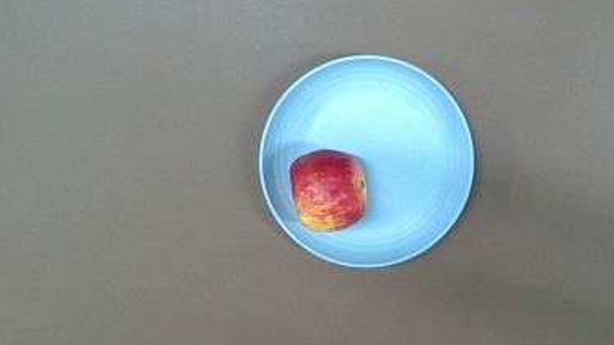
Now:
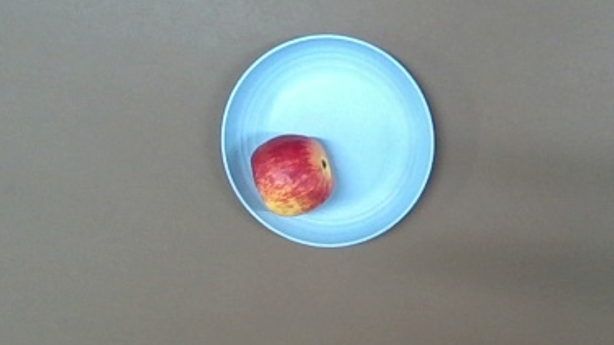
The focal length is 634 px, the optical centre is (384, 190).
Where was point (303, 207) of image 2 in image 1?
[337, 225]
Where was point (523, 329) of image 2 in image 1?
out of view
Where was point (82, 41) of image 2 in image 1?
[129, 20]
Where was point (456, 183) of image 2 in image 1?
[483, 220]
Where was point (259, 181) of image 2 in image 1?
[298, 193]
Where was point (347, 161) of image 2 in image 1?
[383, 184]
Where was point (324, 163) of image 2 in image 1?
[363, 183]
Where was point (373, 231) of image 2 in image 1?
[399, 257]
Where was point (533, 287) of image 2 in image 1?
[539, 331]
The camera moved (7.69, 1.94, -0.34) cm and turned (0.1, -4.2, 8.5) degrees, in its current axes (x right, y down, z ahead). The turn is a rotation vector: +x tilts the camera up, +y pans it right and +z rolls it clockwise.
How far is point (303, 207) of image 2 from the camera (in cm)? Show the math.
Match in image 1: (337, 225)
Lens distortion: small
Without the rotation = (337, 225) rotated by (-0.1, 4.2, -8.5) degrees = (389, 229)
Disparity in x = 389 - 303 = 86 px
Pixels from centre = 389 - 384 = 5 px
Depth = (focal length · move right - pixels from centre · move ahead) / disparity = (634 · 7.69 - 5 · (-0.34)) / 86 = (4875.46 - (-1.7)) / 86 = 4877.16 / 86 = 56.7 cm
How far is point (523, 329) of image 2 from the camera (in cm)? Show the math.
Match in image 1: out of view, so can't triangulate
Depth by eye ≈ 65.3 cm
